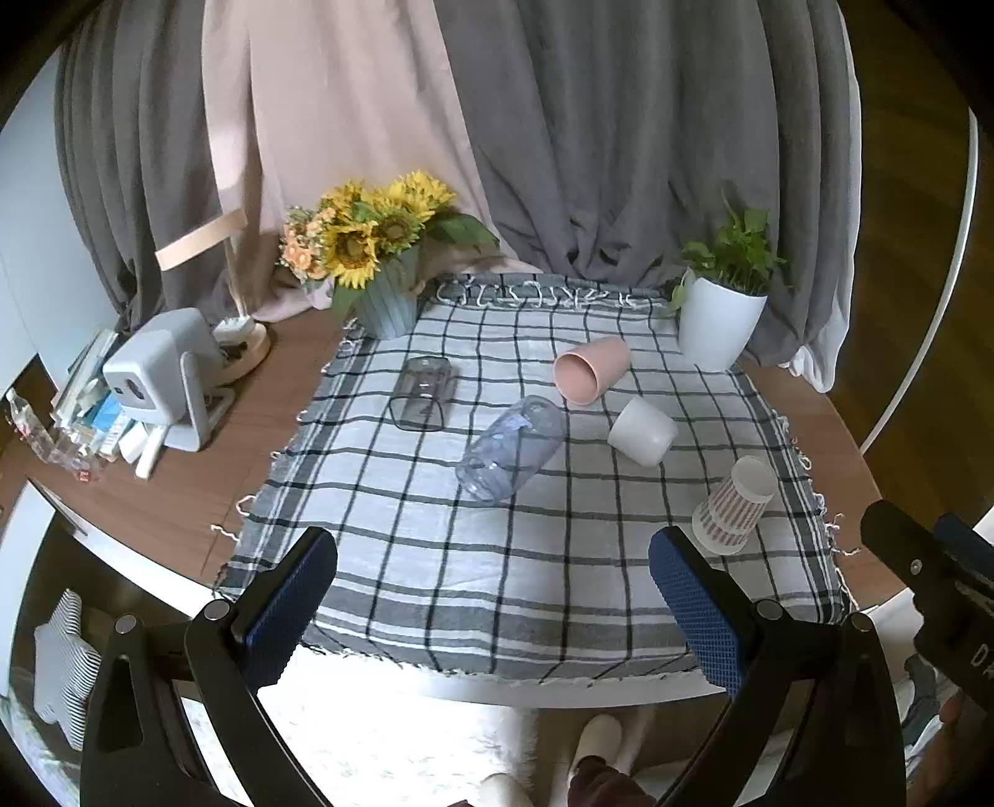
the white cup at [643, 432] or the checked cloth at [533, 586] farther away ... white cup
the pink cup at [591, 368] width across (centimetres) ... 7
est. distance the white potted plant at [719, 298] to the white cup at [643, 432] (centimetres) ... 26
